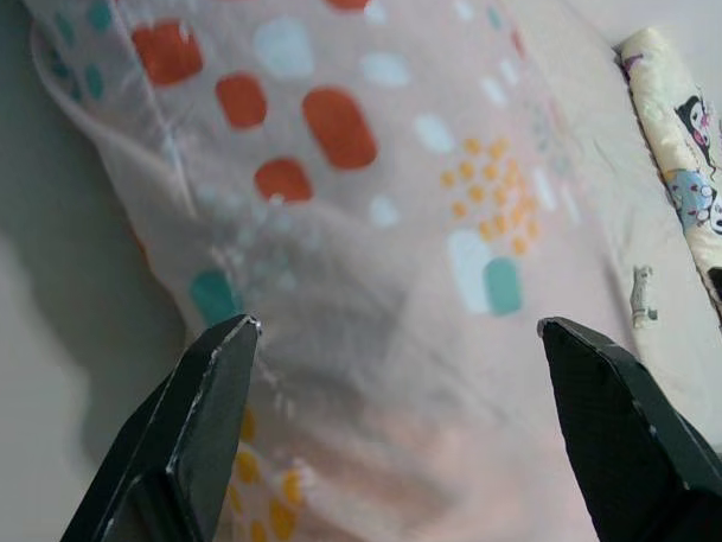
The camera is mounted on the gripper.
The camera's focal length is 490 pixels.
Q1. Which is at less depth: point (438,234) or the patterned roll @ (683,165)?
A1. point (438,234)

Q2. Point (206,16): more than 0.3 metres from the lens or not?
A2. Nope.

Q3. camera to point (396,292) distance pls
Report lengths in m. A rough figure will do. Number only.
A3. 0.17

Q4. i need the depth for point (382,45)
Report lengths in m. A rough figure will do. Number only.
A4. 0.19

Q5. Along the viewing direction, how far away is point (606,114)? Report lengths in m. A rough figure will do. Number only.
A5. 0.89

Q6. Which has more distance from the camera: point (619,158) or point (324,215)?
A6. point (619,158)

